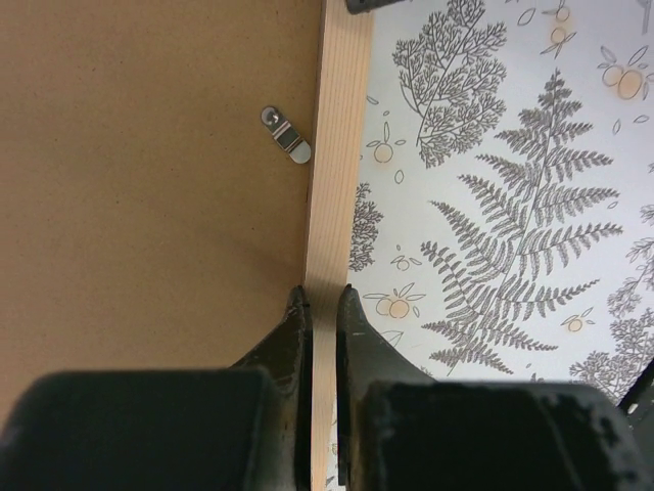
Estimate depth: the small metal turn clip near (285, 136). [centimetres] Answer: 15.6
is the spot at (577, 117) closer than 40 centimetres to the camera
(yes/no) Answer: Yes
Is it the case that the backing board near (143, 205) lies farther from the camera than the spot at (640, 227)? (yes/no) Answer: No
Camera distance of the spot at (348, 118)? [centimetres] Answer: 12.6
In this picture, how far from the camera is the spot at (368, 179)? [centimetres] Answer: 19.5
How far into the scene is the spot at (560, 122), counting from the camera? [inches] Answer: 7.6
